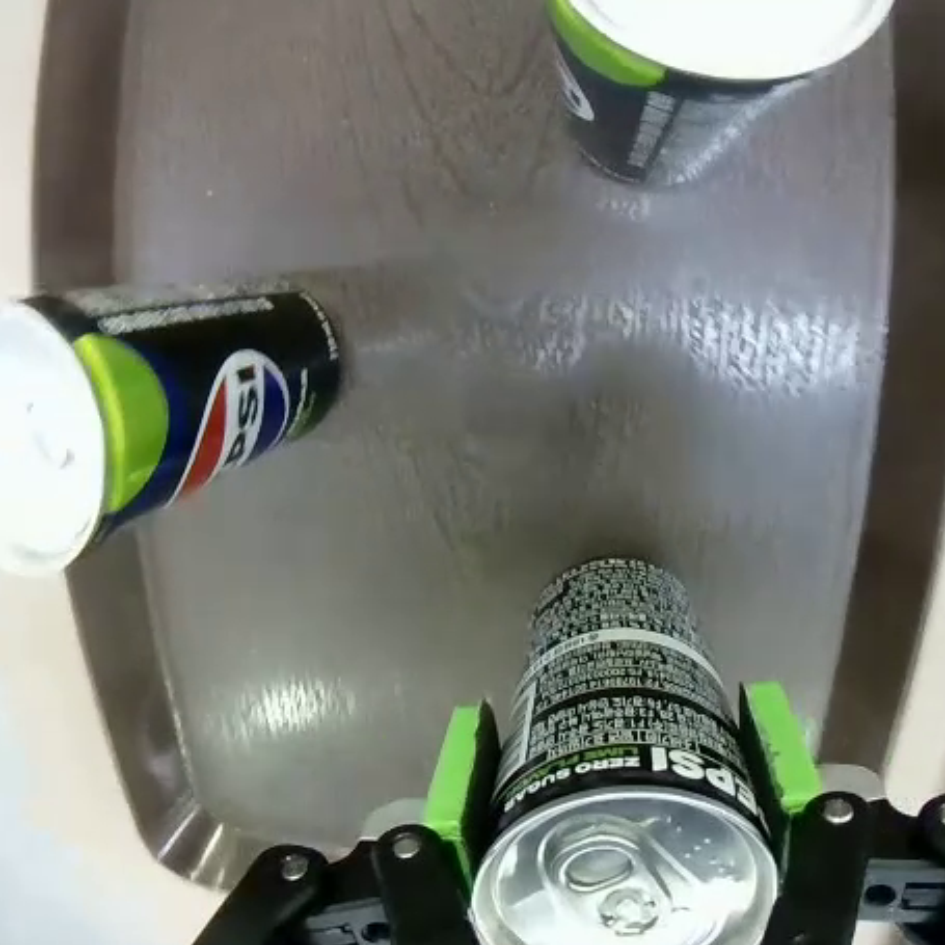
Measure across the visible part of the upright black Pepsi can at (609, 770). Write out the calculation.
True size: about 4.0 cm
Opposite edges: (499, 770), (746, 770)
Size in the image = 746 - 499 = 247 px
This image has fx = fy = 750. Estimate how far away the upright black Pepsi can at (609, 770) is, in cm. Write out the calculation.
Depth = focal length * true size / size in the image = 750 * 4.0 / 247 = 12.1 cm
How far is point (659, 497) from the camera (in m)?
0.227
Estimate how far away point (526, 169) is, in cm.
19.4
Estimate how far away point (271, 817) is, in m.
0.284
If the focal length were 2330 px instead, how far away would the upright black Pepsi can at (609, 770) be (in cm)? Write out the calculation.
Depth = focal length * true size / size in the image = 2330 * 4.0 / 247 = 37.7 cm
